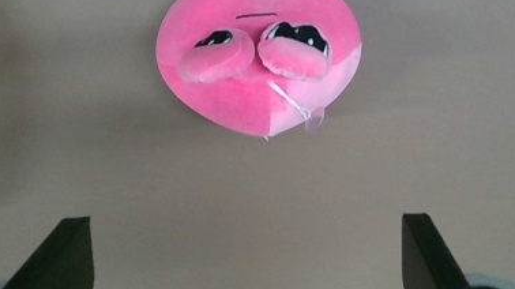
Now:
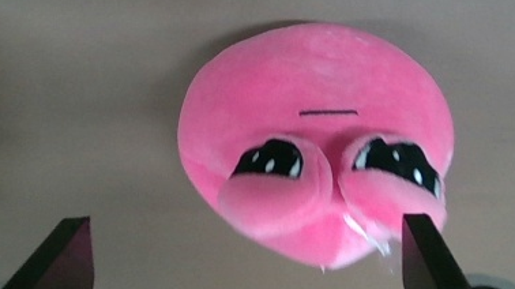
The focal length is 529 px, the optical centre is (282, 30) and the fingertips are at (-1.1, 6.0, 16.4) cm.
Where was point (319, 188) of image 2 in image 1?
[241, 49]
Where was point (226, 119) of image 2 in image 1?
[186, 28]
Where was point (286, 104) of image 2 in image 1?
[227, 12]
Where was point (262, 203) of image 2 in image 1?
[202, 58]
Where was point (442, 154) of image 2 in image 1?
[345, 48]
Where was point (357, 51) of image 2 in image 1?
out of view
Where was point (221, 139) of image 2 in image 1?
[183, 43]
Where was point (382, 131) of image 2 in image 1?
[291, 22]
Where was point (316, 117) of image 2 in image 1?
[247, 19]
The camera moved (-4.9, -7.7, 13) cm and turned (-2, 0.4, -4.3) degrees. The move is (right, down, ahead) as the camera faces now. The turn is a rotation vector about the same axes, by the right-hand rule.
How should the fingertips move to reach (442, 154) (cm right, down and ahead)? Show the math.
Same point in image 1: (345, 48)
Lens distortion: small
With the camera's turn undone = (345, 48) rotated by (2, -0.4, 4.3) degrees = (340, 34)
Parallax in y = 34 - 154 = -120 px
Pixels from centre = 34 - 30 = 4 px
Depth = (focal length * move down - pixels from centre * move ahead) / parallax = (529 * (-7.7) - 4 * 13) / (-120) = (-4073.3 - 52) / (-120) = -4125.3 / (-120) = 34.4 cm
Right of the camera = (x - centre x) * depth / focal length = (442 - 282) * 34.4 / 529 = 10.4 cm
Down from the camera = (y - centre y) * depth / focal length = (154 - 30) * 34.4 / 529 = 8.1 cm
Offset = (right, down, depth) - fingertips = (10.4, 8.1, 34.4) - (-1.1, 6.0, 16.4) = (11.5, 2.1, 18.0) cm
Between the fingers? no
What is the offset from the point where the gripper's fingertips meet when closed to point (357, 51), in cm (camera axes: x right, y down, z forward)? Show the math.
Same point in image 1: out of view, so can't triangulate
Depth: about 35.2 cm
Right of the camera = (x - centre x) * depth / focal length = (357 - 282) * 35.2 / 529 = 5.0 cm
Down from the camera = (y - centre y) * depth / focal length = (51 - 30) * 35.2 / 529 = 1.4 cm
Offset = (right, down, depth) - fingertips = (5.0, 1.4, 35.2) - (-1.1, 6.0, 16.4) = (6.1, -4.6, 18.8) cm
Between the fingers? no
